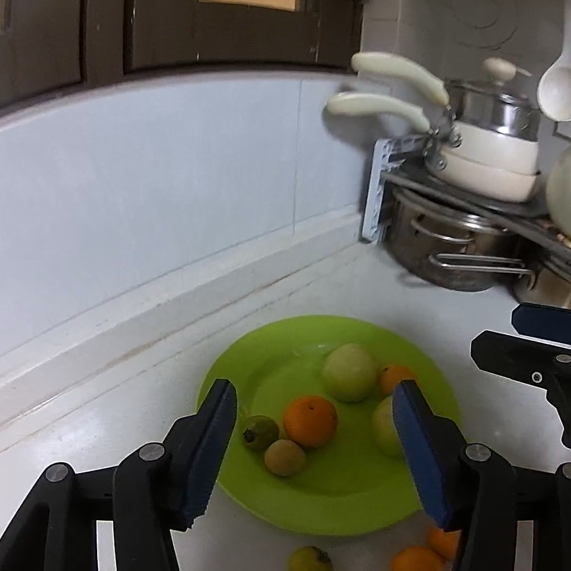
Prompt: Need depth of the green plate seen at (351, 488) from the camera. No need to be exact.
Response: 22 cm.

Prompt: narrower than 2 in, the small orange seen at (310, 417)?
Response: Yes.

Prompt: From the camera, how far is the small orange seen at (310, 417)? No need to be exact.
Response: 24 cm.

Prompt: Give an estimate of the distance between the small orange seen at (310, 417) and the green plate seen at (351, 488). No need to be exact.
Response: 6 cm.

